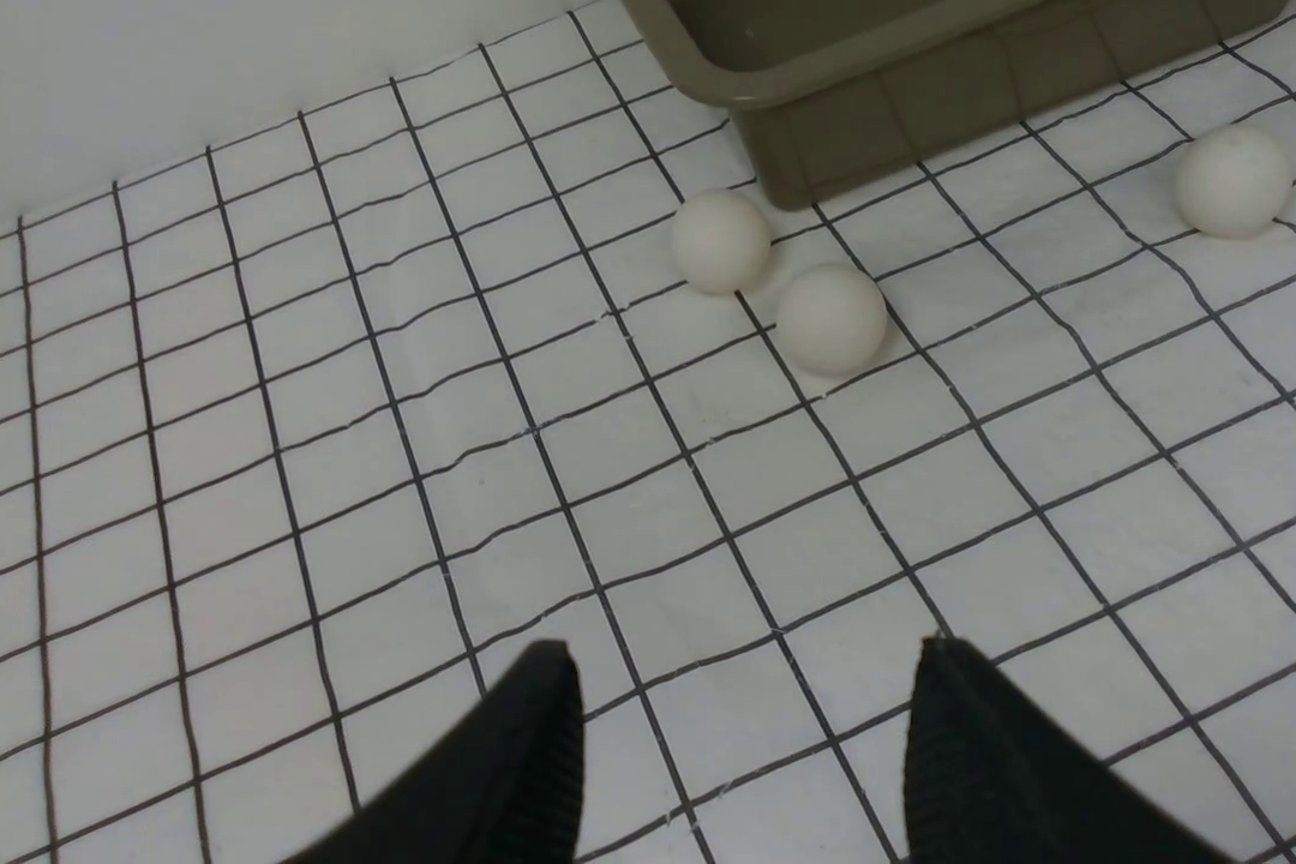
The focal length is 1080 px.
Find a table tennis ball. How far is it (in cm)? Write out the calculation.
Pixel: (723, 238)
Opposite edges: (721, 189), (721, 293)
Size in pixels = 293 − 189 = 104 px
Physical size ≈ 4.0 cm
Depth = focal length × physical size ÷ size in pixels = 1080 × 4.0 ÷ 104 = 41.5 cm
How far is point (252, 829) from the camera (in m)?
0.34
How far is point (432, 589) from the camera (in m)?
0.38
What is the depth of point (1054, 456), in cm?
37.4
